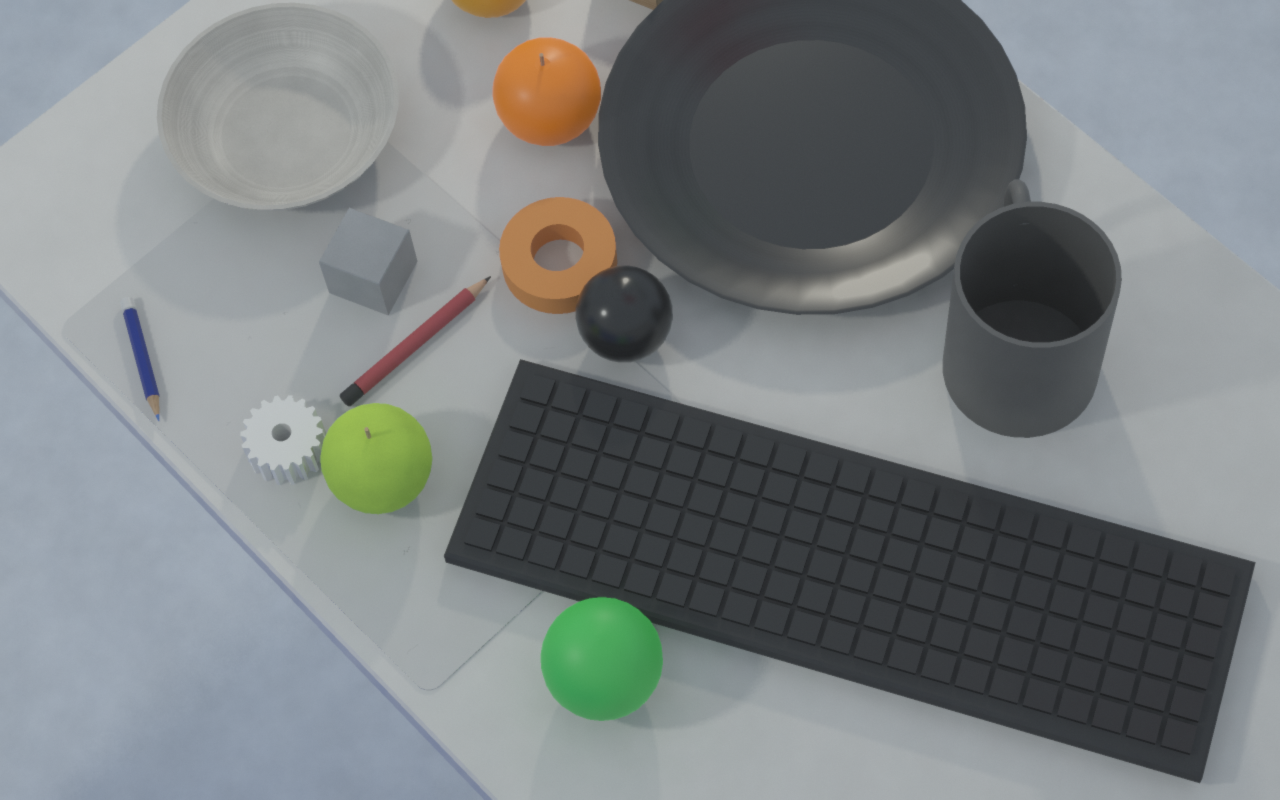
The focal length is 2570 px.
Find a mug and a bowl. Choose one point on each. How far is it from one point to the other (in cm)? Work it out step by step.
Mug: pixel (1034, 299), depth ~ 151.1 cm
Bowl: pixel (277, 106), depth ~ 159.8 cm
Difference across the image ~ 47.3 cm
Depth difference = 159.8 - 151.1 = 8.7 cm
Distance = sqrt(difference across the image**2 + depth difference**2) = sqrt(47.3**2 + 8.7**2) = 48.1 cm
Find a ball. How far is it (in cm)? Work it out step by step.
Pixel: (624, 314)
Opposite edges: (580, 335), (667, 292)
Span in pixels = sqrt((667 - 580)**2 + (335 - 292)**2) = 97 px
Actual span ~ 5.6 cm
Distance from the camera = focal length * actual span / span in pixels = 2570 * 5.6 / 97 = 148.4 cm
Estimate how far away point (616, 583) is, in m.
1.434
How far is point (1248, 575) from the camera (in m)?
1.421
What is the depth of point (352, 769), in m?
2.341
